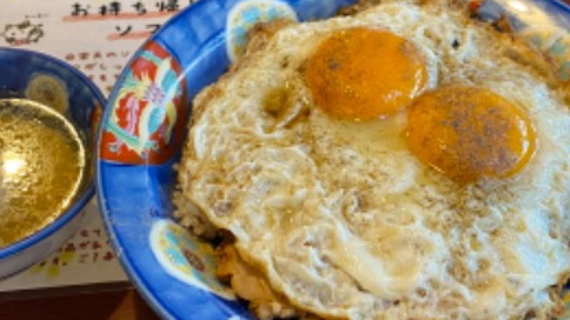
To pick up the egg yolk located at <469, 133>, how wide is it across (inches)? -> 1.8 in
Can you tell how far the fried egg located at <395, 178> is from the camera (inches)? -> 12.9 in
Guess how far the egg yolk located at <469, 133> is from the lens. [inches] -> 12.8 in
